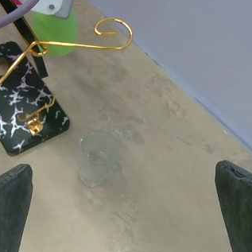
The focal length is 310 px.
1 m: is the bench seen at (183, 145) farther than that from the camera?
No
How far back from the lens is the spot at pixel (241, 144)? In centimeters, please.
72.1 cm
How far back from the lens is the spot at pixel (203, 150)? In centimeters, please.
69.3 cm
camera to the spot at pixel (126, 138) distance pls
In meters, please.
0.673 m
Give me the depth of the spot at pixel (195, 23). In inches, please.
26.6 in
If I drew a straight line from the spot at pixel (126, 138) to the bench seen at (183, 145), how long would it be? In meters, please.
0.127 m
